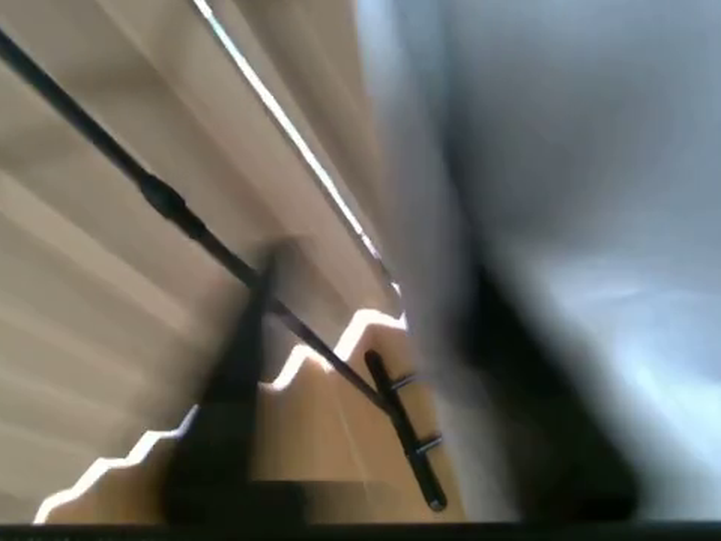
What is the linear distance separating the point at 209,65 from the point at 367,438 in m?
0.857

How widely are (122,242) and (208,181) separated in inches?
7.43

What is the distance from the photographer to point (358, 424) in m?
1.171

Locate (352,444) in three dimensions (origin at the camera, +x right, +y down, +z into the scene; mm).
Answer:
(-20, 407, 1150)

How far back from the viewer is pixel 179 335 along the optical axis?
1.036m

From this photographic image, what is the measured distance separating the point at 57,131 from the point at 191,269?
0.335m

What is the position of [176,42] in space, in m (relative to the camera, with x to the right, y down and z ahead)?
(-0.244, -0.302, 0.633)

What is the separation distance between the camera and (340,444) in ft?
3.811

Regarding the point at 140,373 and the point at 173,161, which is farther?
the point at 140,373

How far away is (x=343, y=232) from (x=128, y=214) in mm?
401

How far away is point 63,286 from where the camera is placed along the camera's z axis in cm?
84.7

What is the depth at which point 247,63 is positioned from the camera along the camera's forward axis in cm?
68.6

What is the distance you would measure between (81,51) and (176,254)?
0.371 metres

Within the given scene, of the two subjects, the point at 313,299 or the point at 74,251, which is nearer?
the point at 74,251

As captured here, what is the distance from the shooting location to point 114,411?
1134 millimetres

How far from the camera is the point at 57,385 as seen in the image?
100.9 centimetres

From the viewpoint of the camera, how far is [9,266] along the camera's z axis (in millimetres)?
784

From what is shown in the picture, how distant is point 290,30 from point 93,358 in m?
0.764

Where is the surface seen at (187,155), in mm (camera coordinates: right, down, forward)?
(-272, -180, 752)

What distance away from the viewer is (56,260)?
0.804 metres

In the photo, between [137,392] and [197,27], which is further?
[137,392]
